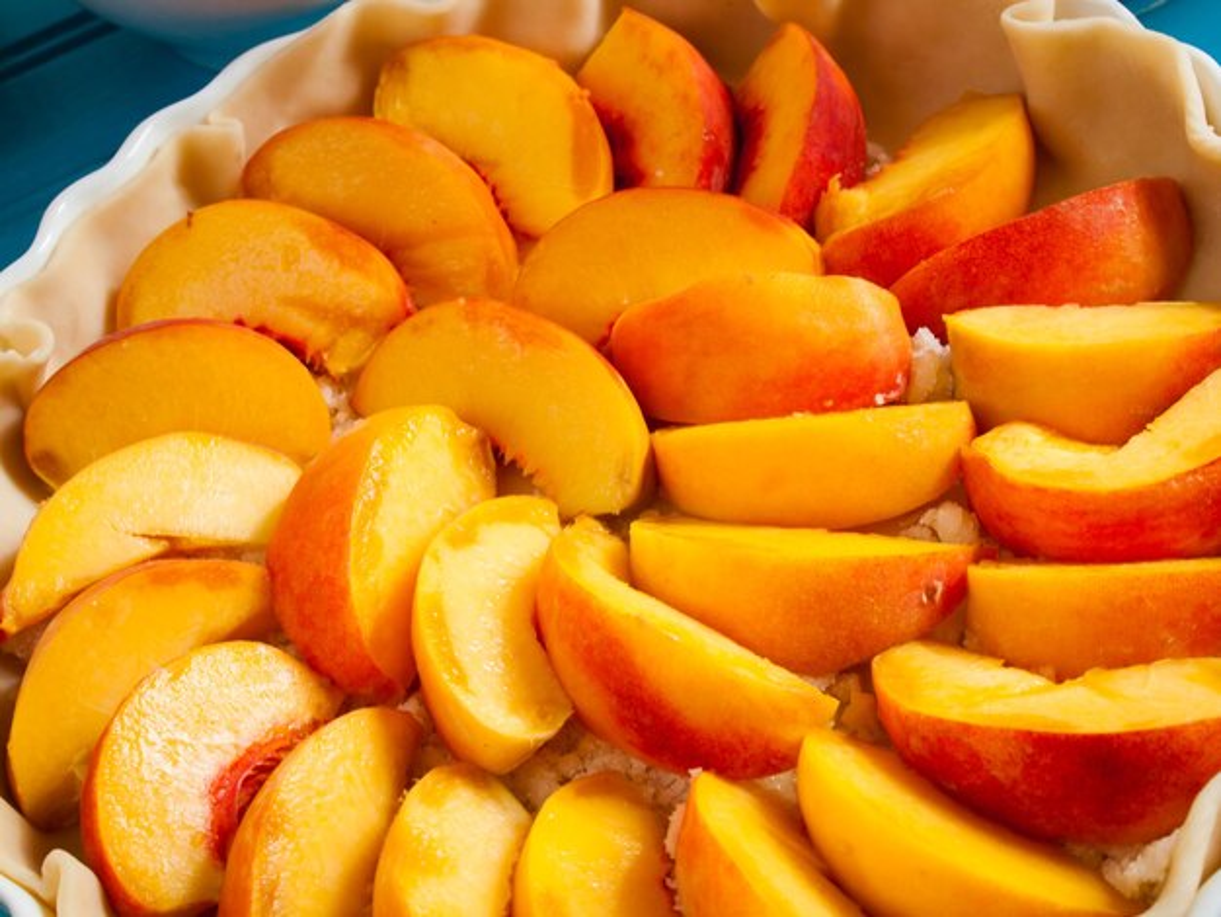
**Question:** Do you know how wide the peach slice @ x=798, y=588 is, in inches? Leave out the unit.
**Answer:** 1.1

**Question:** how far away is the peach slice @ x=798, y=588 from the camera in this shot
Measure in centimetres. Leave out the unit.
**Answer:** 43.3

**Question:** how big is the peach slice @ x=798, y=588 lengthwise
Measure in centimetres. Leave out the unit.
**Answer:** 6.1

